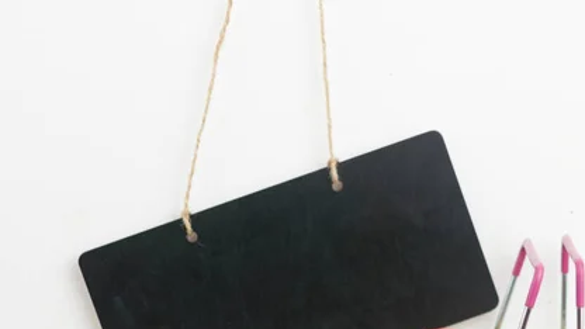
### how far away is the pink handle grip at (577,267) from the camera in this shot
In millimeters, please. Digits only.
491

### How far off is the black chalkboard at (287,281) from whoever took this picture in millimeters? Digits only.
544

